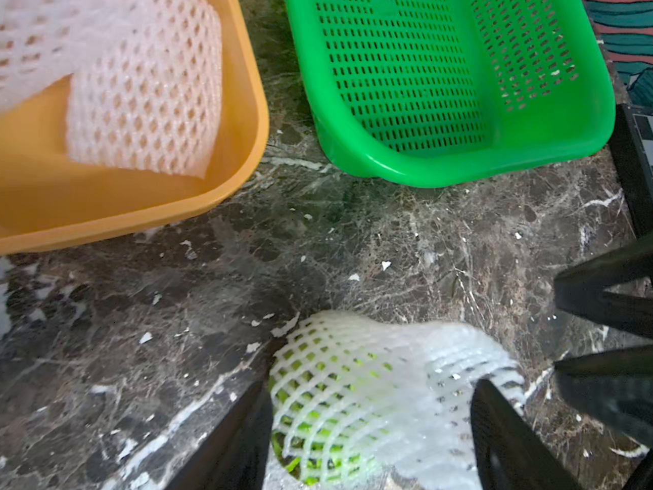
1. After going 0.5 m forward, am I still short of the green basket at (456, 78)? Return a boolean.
false
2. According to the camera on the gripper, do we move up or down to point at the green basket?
Up from the camera's view.
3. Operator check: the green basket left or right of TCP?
That's right.
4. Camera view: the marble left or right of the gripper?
The marble? left.
